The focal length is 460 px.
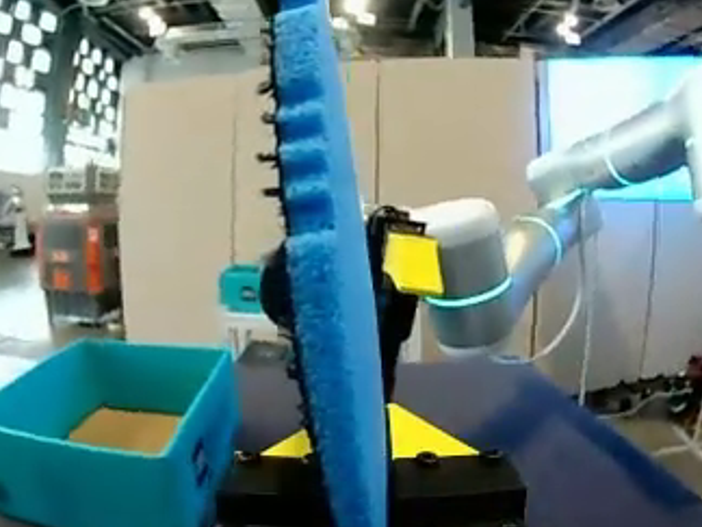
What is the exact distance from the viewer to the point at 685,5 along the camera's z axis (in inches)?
188.78

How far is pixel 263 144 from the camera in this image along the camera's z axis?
2.357m

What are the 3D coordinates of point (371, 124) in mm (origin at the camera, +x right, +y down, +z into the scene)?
(101, -701, 2247)

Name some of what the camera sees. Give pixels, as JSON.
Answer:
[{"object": "insole", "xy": [332, 285]}]

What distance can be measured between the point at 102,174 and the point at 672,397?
4805 millimetres

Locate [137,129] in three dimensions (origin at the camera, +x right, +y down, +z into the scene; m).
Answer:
(-1.295, -0.783, 2.462)

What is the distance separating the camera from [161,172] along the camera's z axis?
8.098 feet

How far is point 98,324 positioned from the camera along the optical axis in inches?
161.08

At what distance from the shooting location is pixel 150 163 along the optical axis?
2.474m

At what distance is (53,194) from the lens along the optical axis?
11.987 feet

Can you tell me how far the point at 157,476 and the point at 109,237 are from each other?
420.2cm

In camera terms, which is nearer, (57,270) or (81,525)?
(81,525)

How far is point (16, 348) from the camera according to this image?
3178mm

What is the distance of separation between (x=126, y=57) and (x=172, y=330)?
24.521 ft

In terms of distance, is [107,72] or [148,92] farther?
[107,72]

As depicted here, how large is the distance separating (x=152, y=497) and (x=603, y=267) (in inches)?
95.93

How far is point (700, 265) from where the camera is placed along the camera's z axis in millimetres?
2185

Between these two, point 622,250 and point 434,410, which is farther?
point 622,250
